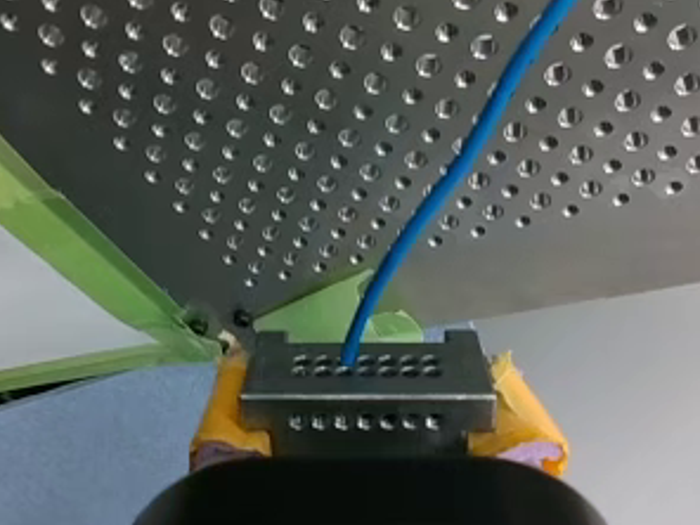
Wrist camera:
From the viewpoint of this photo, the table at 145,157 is 30 centimetres away.
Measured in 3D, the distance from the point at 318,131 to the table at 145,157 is 8 centimetres.
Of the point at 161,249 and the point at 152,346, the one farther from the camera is the point at 152,346.
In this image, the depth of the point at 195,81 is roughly 27 centimetres.
